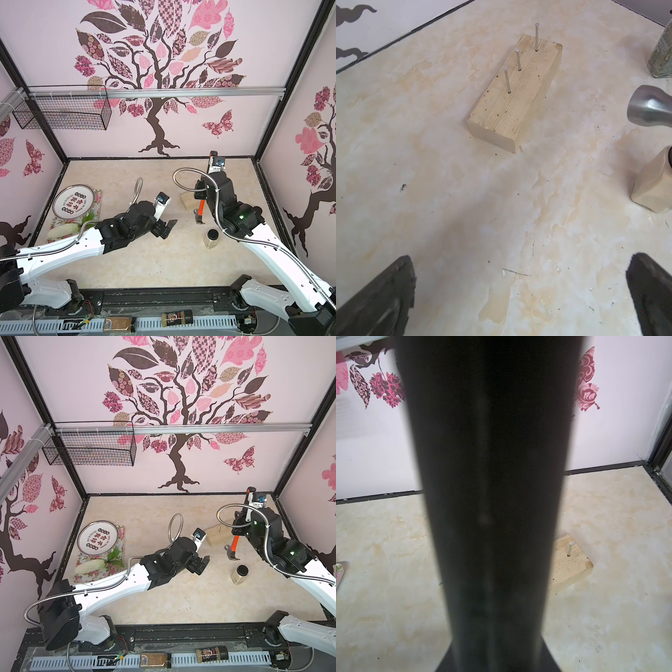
Tell me how far into the scene the wooden block at (519, 97) sits, measured from the camera. Measure in millimetres. Answer in JSON.

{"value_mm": 346}

Hey, is the hand aimed at the wooden block at (519, 97) to within about 20mm? Answer in JSON.

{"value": true}

